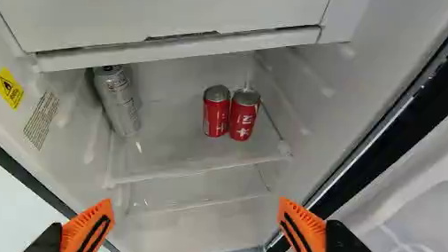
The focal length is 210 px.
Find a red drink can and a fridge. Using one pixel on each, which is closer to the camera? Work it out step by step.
Red drink can: pixel (217, 95), depth ≈ 42.0 cm
Fridge: pixel (344, 28), depth ≈ 25.6 cm
Compare the depths: 25.6 < 42.0
Closer to the camera: fridge
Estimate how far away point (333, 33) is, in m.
0.26
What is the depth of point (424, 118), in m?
0.22
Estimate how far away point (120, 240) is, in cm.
49.4
